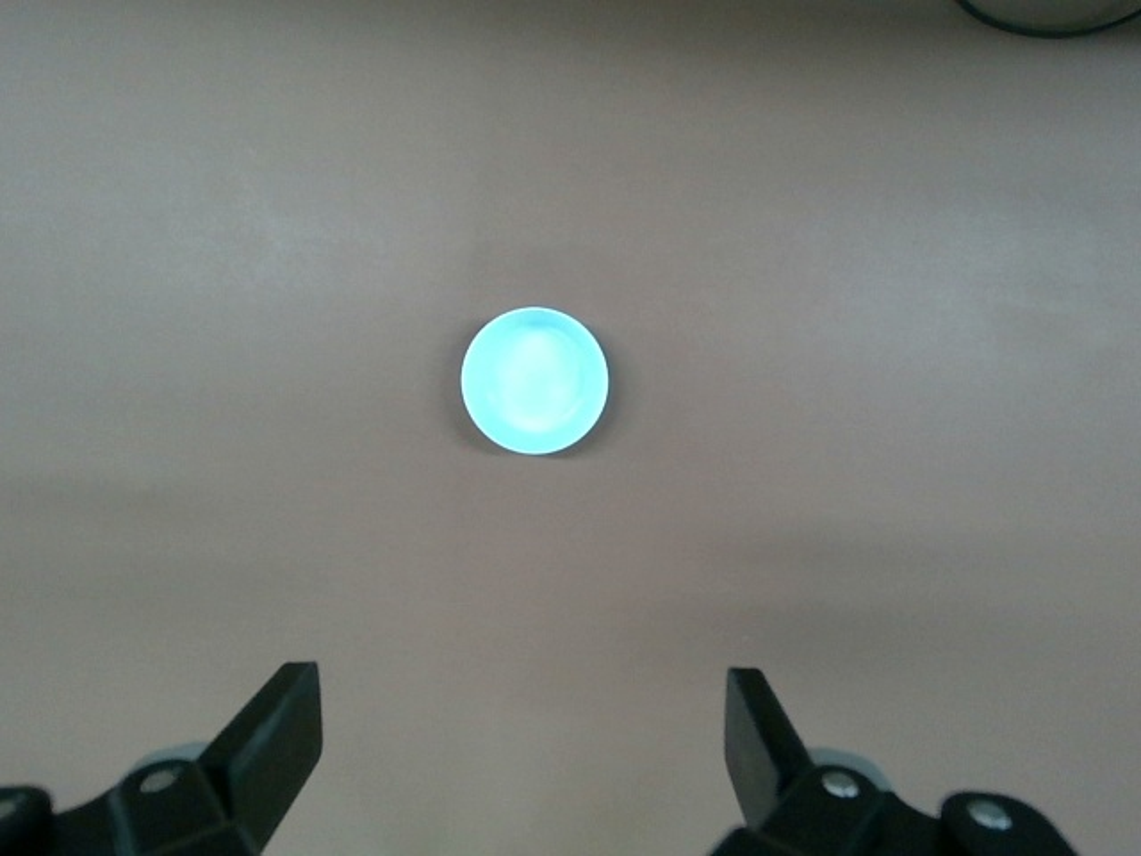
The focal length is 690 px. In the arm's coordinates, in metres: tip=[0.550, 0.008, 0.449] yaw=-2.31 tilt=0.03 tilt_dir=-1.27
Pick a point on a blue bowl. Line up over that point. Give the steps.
Blue bowl: pixel (535, 384)
Where the gripper would land: (549, 454)
Error right in the image ≈ -0.011 m
Error up in the image ≈ 0.062 m
Image right, in the arm's axes = (cos(yaw), sin(yaw)) = (cos(-2.31), sin(-2.31)) = (-0.674, -0.739)
Image up, in the arm's axes = (-sin(yaw), cos(yaw)) = (0.739, -0.674)
Move = error right * image right + error up * image up = -0.011 * (-0.674, -0.739) + 0.062 * (0.739, -0.674) = (0.053, -0.034) m
Goal = tip + move = (0.550, 0.008) + (0.053, -0.034) = (0.603, -0.026) m
Distance to move = sqrt(0.053^2 + (-0.034)^2) = 0.063 m
Lined up before moving (within 0.02 m)? 0.063 >= 0.02, so no
